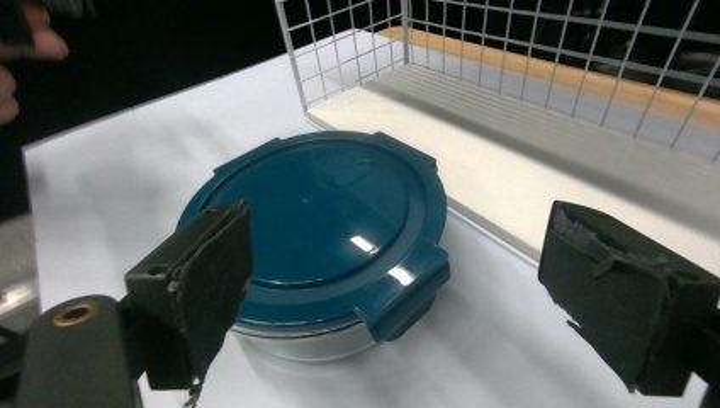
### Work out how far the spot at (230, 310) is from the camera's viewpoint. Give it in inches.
About 3.2 inches

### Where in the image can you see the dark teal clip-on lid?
(323, 230)

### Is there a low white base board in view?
Yes

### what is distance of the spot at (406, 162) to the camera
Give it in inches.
About 8.5 inches

